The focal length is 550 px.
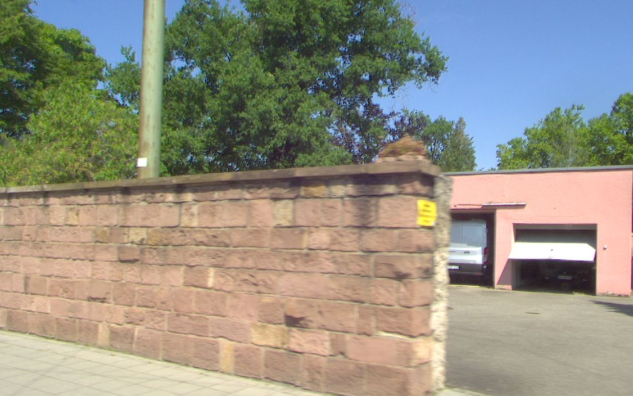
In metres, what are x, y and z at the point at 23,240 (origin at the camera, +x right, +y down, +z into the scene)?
(-3.98, 0.57, 7.77)

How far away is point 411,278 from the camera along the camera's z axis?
16.8 feet

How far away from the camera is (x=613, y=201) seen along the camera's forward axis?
17.4m

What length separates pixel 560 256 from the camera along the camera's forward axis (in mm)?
17814

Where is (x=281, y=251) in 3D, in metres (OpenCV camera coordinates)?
(-0.32, 0.48, 5.21)

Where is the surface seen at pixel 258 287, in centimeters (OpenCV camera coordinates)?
(-56, 84, 534)

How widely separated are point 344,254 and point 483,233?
17.4m

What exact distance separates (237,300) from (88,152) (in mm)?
6162

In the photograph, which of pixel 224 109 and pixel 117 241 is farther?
pixel 224 109

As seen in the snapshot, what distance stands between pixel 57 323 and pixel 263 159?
19880 millimetres

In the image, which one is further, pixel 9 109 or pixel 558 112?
pixel 558 112

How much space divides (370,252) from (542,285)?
18.3 metres

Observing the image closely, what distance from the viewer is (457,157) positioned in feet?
164

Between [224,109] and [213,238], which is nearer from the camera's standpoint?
[213,238]

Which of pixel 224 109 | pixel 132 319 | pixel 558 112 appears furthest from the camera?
pixel 558 112

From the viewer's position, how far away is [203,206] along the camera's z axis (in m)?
5.87

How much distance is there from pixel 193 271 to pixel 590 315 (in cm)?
1079

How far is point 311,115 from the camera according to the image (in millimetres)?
25417

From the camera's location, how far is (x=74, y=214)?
7.19 m

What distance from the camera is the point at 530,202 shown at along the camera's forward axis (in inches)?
742

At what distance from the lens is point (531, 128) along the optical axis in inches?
2994

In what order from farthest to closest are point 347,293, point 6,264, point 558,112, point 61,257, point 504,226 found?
point 558,112 > point 504,226 > point 6,264 > point 61,257 > point 347,293

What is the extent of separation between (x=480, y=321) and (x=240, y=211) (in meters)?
7.02
